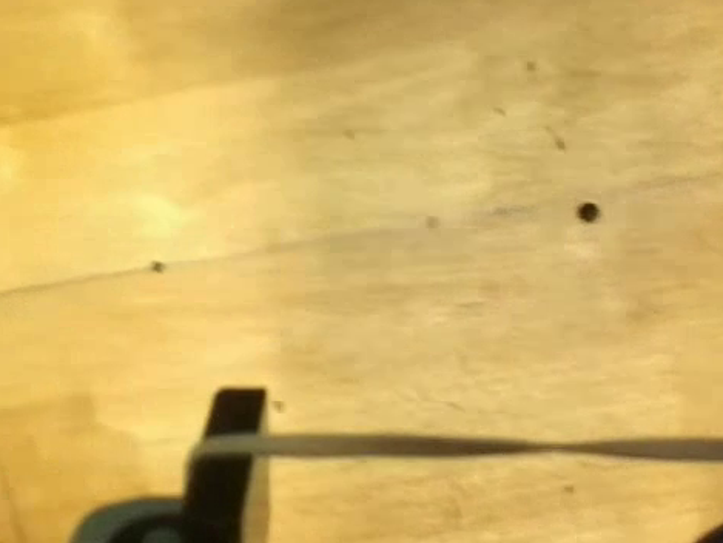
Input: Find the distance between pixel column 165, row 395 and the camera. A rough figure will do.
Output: 22 in, roughly.
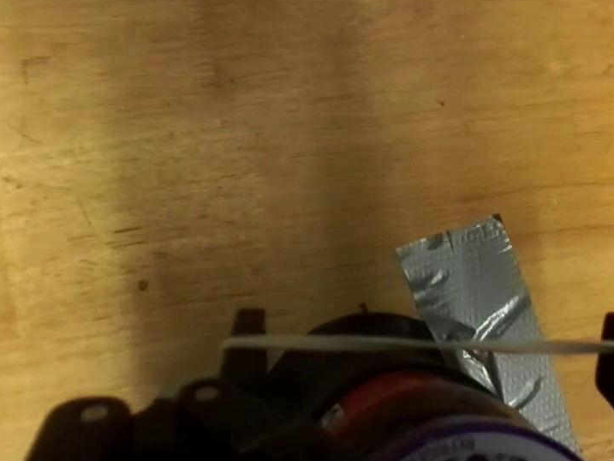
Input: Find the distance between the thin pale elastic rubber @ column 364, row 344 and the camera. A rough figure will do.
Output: 10 in, roughly.
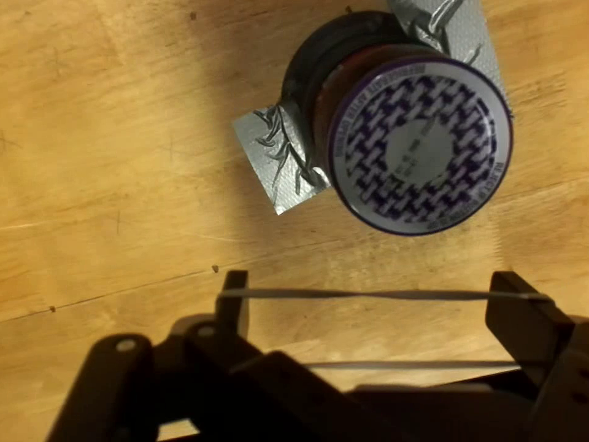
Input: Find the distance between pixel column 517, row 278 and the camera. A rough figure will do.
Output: 6 in, roughly.
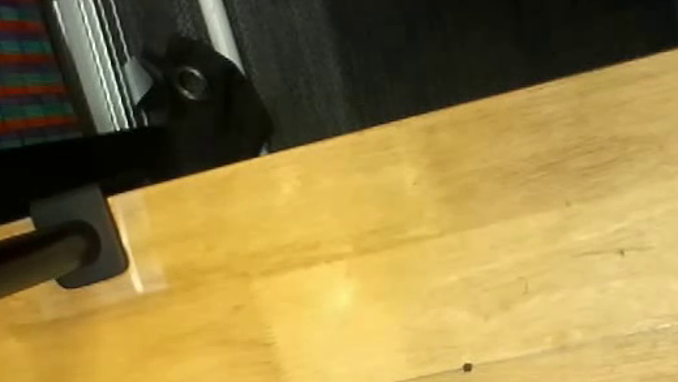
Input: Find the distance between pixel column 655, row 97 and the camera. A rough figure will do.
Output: 20 in, roughly.
